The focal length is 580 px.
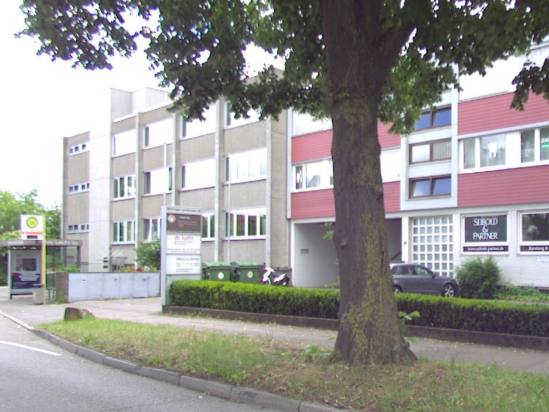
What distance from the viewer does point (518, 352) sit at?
30.3 feet

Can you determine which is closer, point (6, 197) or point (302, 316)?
point (302, 316)

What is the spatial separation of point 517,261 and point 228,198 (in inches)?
728

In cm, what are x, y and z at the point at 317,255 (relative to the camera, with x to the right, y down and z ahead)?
(253, 273, 3335)

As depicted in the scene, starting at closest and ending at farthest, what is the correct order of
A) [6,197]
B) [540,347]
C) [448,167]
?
[540,347] → [448,167] → [6,197]

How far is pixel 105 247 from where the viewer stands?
47.3 m

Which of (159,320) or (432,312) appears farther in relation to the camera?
(159,320)

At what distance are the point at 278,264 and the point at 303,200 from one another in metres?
3.61

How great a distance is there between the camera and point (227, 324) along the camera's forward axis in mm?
15723

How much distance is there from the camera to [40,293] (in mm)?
23882

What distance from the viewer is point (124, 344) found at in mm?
10789

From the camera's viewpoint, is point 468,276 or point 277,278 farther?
point 277,278

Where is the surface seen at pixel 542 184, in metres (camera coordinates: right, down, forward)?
(10.24, -0.83, 21.20)

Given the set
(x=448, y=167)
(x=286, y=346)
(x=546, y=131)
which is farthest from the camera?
(x=448, y=167)

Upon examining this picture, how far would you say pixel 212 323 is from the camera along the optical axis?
637 inches

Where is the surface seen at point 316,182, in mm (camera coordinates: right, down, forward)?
(2341, -1220, 31618)

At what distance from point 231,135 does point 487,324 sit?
88.7 feet

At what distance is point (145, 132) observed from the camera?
4400 centimetres

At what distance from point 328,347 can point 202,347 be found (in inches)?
91.1

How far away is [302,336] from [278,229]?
1958 cm

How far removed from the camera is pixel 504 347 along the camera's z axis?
9533mm

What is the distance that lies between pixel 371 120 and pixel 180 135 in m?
34.0

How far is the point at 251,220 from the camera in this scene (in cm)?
3713
